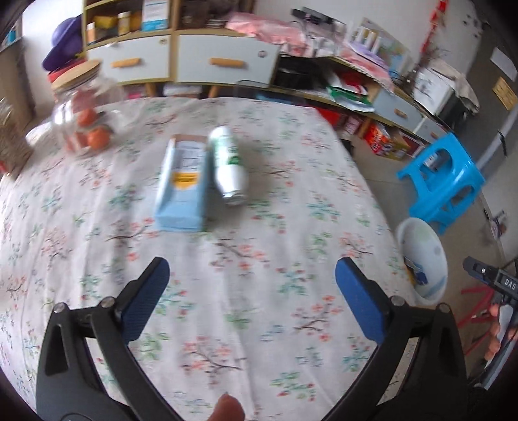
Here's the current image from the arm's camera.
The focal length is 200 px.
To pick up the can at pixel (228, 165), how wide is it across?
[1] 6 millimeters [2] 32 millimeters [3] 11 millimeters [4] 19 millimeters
2
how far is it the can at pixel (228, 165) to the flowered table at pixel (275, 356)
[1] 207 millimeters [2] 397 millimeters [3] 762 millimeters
1
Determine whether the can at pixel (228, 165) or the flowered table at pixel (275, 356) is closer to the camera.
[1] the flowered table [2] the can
1
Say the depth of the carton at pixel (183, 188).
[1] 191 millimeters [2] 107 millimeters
1
